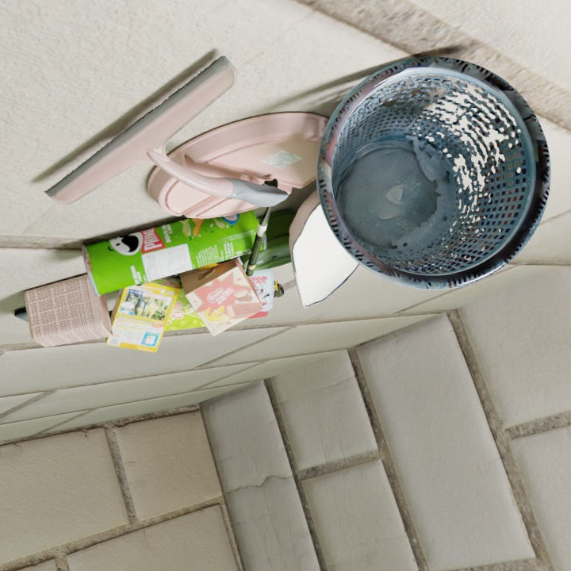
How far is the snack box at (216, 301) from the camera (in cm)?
113.9
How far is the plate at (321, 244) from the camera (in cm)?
104.2
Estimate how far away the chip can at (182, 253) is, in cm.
96.6
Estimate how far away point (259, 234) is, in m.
0.904
